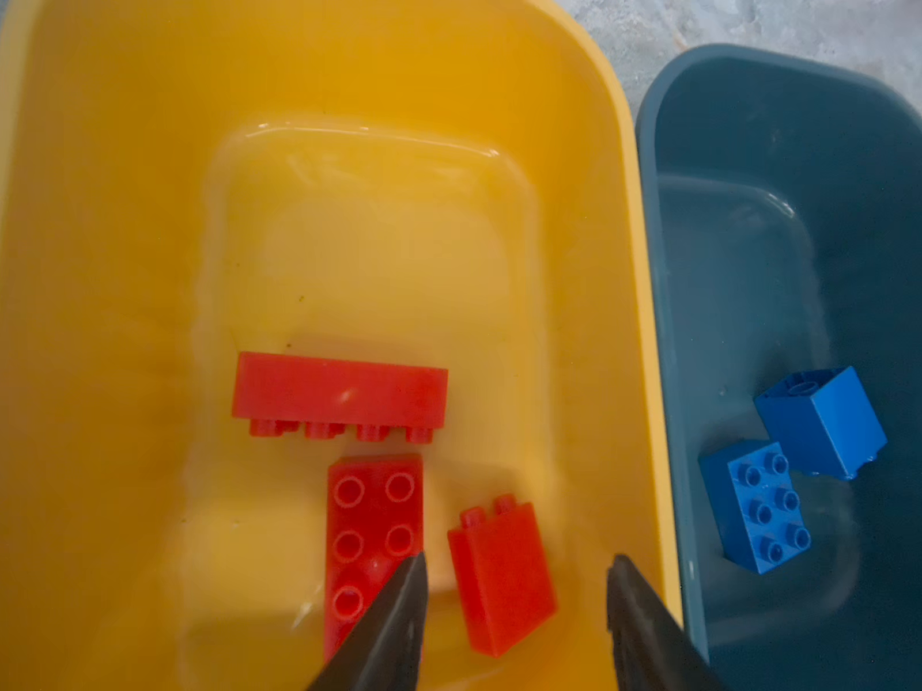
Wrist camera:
Query: When the blue lego at (745, 473) is pulled away from the small red lego at (503, 579), which side of the blue lego at (745, 473) goes first, left or right?
Result: right
Query: Going to the blue lego at (745, 473) after the small red lego at (503, 579), would the gripper head left or right?
Result: right
Query: Using screen coordinates where y increases downward, is the dy needed to move a cursor from the blue lego at (745, 473) to the small red lego at (503, 579) positive or negative?
Result: positive
